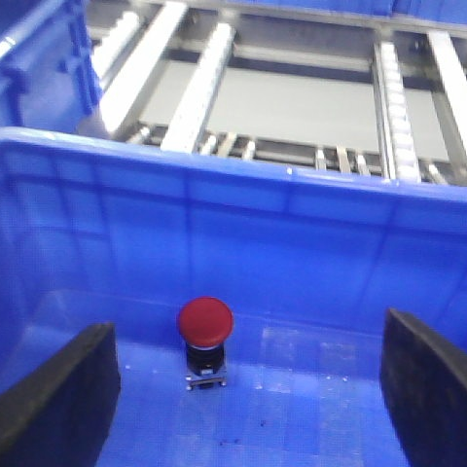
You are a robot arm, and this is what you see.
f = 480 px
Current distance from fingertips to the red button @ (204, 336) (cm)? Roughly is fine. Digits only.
21
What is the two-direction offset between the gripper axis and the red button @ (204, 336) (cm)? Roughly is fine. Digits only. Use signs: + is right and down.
(-3, 11)
